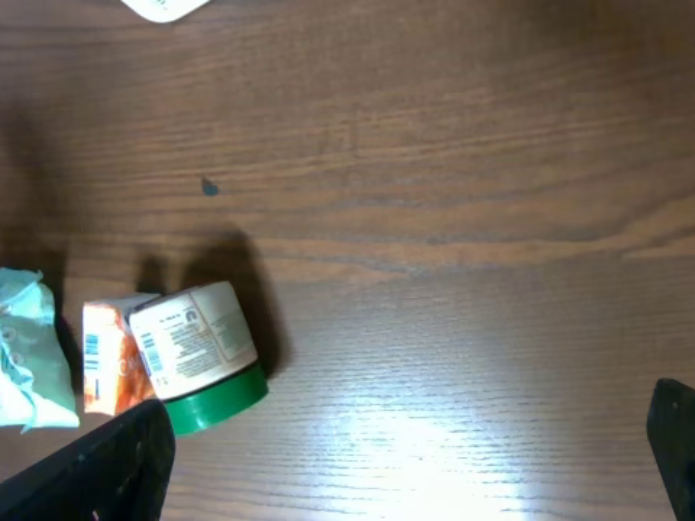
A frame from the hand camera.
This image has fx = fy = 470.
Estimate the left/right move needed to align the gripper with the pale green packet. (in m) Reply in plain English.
The lateral shift required before the jaws line up with the pale green packet is 0.281 meters left.
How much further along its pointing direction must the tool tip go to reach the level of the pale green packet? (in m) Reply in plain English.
The approach-axis offset between the TCP and the pale green packet is 0.207 meters.
